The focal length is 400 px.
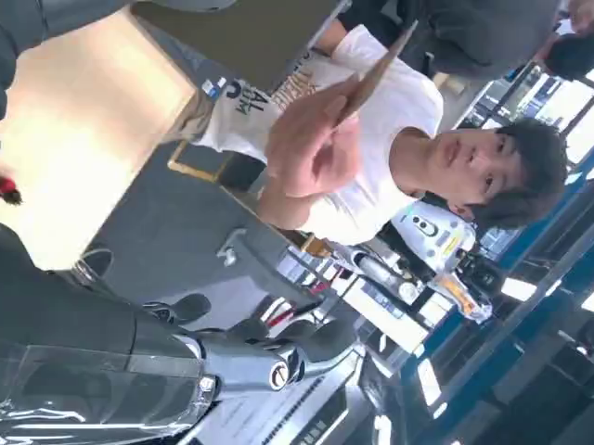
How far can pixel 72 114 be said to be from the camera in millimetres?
454

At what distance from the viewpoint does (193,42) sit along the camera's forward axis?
36.8 cm

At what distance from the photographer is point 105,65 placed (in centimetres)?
45.2

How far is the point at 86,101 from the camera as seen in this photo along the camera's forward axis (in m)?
0.460

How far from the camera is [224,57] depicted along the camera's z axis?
13.37 inches

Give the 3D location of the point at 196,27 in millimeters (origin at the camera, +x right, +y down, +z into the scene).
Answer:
(-94, -182, 367)

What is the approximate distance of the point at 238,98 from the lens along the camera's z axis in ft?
3.030

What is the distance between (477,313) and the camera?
174.2cm

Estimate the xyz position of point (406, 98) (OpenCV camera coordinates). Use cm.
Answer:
(23.1, -26.3, 87.5)

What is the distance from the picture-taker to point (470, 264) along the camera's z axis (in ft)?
6.157

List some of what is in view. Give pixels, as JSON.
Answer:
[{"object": "card", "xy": [375, 72]}]
